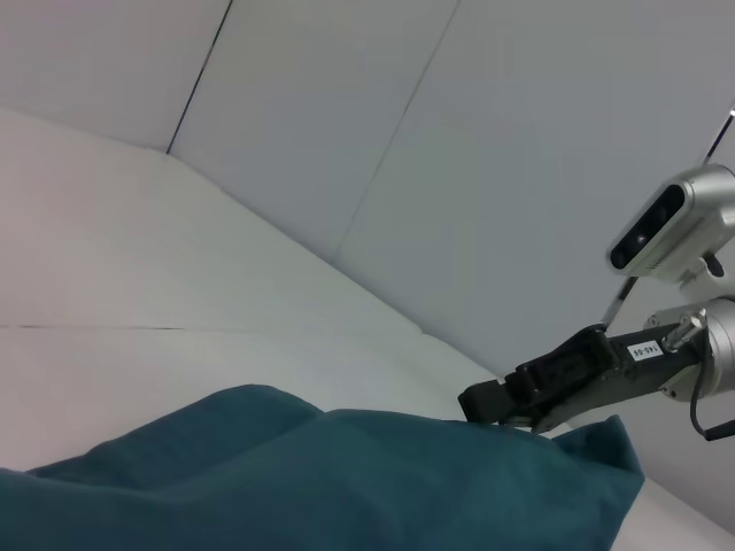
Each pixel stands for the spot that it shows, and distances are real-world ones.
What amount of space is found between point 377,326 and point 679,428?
35.9 centimetres

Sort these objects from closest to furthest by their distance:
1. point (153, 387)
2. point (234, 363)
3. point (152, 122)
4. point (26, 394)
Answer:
point (26, 394), point (153, 387), point (234, 363), point (152, 122)

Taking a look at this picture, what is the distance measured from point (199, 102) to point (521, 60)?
54.1 centimetres

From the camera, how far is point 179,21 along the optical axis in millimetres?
1088

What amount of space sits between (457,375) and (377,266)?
0.245 meters

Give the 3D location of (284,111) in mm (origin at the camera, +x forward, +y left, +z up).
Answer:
(1092, 118, 264)

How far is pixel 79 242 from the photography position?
24.61 inches

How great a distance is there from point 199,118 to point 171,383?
2.605ft

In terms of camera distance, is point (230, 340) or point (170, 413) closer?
point (170, 413)

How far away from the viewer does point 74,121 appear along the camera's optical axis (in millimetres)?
1035

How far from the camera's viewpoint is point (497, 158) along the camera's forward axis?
0.921m

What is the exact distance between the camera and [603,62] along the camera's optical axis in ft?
2.831

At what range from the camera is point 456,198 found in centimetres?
94.5

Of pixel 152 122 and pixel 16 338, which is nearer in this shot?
pixel 16 338

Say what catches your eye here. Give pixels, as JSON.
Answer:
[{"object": "shirt", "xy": [346, 483]}]

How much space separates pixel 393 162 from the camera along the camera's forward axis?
0.995 meters

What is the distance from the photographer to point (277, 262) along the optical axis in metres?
0.894

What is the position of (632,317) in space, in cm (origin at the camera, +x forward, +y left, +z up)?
(83.0, -32.0, -4.3)
